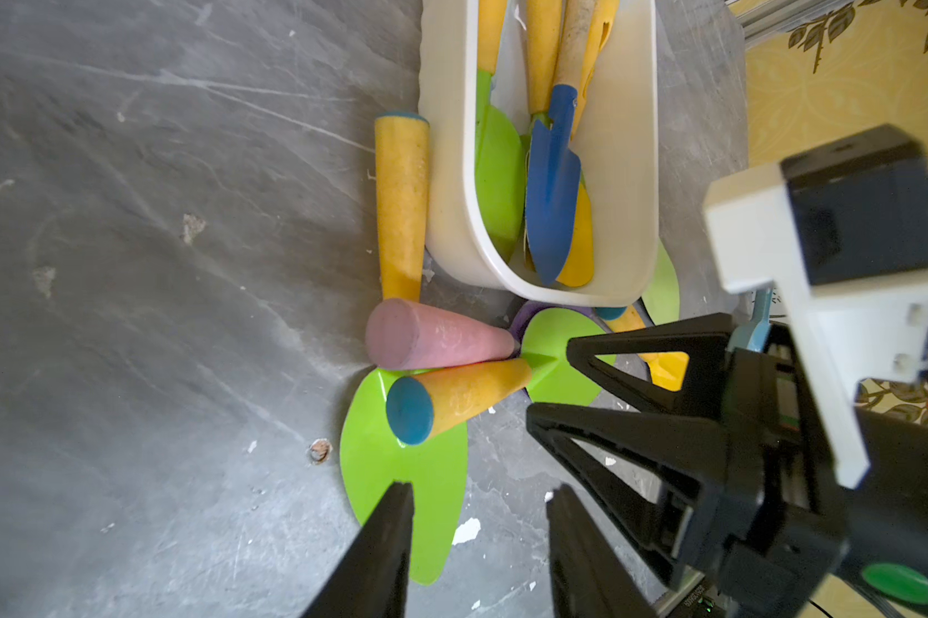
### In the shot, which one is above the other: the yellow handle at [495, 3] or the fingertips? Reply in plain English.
The yellow handle at [495, 3] appears above the fingertips in the shot.

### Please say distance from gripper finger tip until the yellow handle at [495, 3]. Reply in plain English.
Looks like 23.2 centimetres.

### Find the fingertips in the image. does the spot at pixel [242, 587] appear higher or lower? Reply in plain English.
The spot at pixel [242, 587] is lower in the image.

